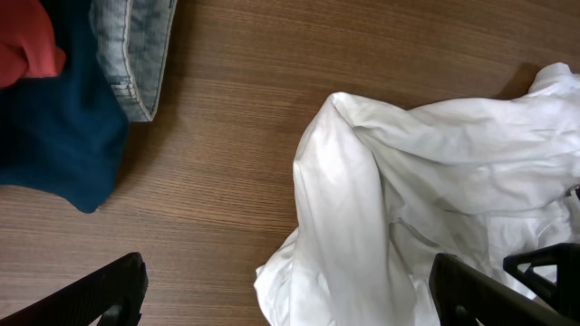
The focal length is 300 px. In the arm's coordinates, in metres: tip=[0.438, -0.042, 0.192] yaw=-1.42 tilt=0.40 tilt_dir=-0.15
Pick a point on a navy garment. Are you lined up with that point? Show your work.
Navy garment: at (63, 118)
Going straight down, the gripper lands at: (263, 182)
Error right in the picture ~ -0.137 m
Error up in the picture ~ 0.055 m
Picture right, in the arm's axes = (cos(yaw), sin(yaw)) = (cos(-1.42), sin(-1.42)) = (0.150, -0.989)
Picture up, in the arm's axes = (-sin(yaw), cos(yaw)) = (0.989, 0.150)
Move = error right * picture right + error up * picture up = -0.137 * (0.150, -0.989) + 0.055 * (0.989, 0.150) = (0.034, 0.144) m
Goal = tip + move = (0.438, -0.042) + (0.034, 0.144) = (0.472, 0.102) m
Length of the move = sqrt(0.034**2 + 0.144**2) = 0.148 m
Lined up (within 0.02 m)? 0.148 >= 0.02, so no
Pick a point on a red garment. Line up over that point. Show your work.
Red garment: at (33, 58)
Going straight down, the gripper lands at: (263, 182)
Error right in the picture ~ -0.138 m
Error up in the picture ~ 0.088 m
Picture right, in the arm's axes = (cos(yaw), sin(yaw)) = (cos(-1.42), sin(-1.42)) = (0.150, -0.989)
Picture up, in the arm's axes = (-sin(yaw), cos(yaw)) = (0.989, 0.150)
Move = error right * picture right + error up * picture up = -0.138 * (0.150, -0.989) + 0.088 * (0.989, 0.150) = (0.066, 0.150) m
Goal = tip + move = (0.438, -0.042) + (0.066, 0.150) = (0.504, 0.108) m
Length of the move = sqrt(0.066**2 + 0.150**2) = 0.164 m
Lined up before the move (within 0.02 m)? 0.164 >= 0.02, so no
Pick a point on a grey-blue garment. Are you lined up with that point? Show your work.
Grey-blue garment: at (125, 25)
Going straight down, the gripper lands at: (263, 182)
Error right in the picture ~ -0.099 m
Error up in the picture ~ 0.119 m
Picture right, in the arm's axes = (cos(yaw), sin(yaw)) = (cos(-1.42), sin(-1.42)) = (0.150, -0.989)
Picture up, in the arm's axes = (-sin(yaw), cos(yaw)) = (0.989, 0.150)
Move = error right * picture right + error up * picture up = -0.099 * (0.150, -0.989) + 0.119 * (0.989, 0.150) = (0.103, 0.116) m
Goal = tip + move = (0.438, -0.042) + (0.103, 0.116) = (0.541, 0.074) m
Length of the move = sqrt(0.103**2 + 0.116**2) = 0.155 m
Lined up (within 0.02 m)? 0.155 >= 0.02, so no
